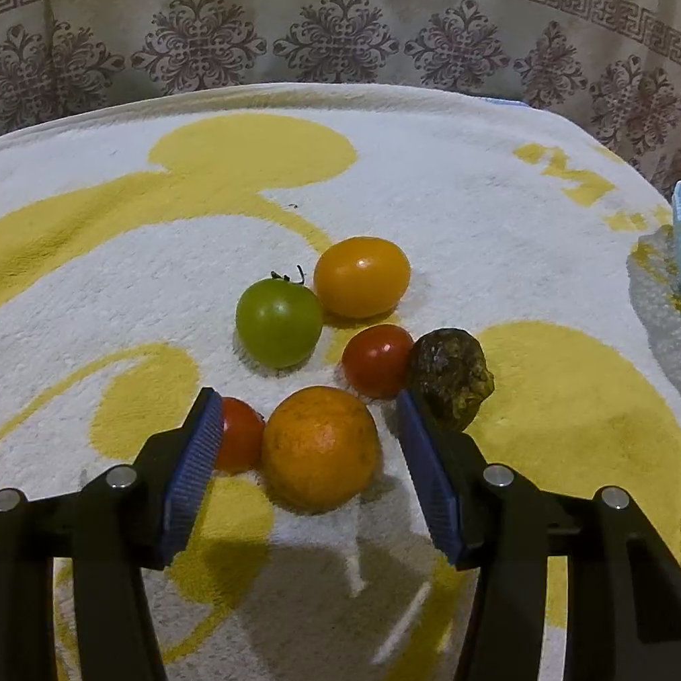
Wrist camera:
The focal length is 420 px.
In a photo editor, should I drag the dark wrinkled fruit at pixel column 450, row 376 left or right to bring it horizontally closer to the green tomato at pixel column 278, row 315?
Left
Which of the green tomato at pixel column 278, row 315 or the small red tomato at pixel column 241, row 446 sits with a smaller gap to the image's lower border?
The small red tomato
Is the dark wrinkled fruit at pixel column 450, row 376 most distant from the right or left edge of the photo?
Left
